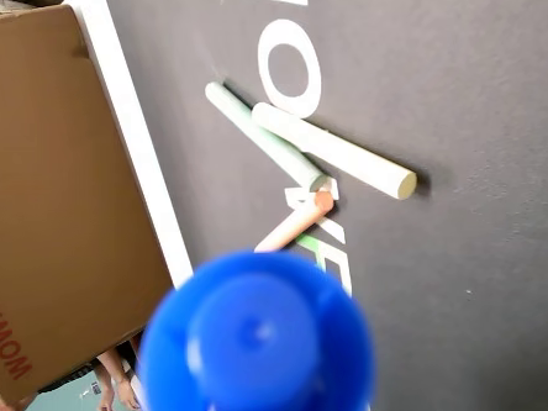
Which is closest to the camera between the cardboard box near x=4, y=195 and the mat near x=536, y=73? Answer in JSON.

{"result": "mat"}

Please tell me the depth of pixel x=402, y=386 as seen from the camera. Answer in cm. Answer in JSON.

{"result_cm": 18.9}

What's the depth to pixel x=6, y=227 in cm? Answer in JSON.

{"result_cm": 45.8}

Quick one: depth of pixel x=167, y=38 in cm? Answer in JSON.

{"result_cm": 24.5}

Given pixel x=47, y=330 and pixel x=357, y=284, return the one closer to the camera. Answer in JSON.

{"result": "pixel x=357, y=284"}

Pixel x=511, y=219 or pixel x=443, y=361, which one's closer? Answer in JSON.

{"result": "pixel x=511, y=219"}

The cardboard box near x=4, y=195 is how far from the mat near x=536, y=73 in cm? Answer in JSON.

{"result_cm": 48.8}

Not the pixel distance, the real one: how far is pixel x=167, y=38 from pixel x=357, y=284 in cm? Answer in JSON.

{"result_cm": 17.2}

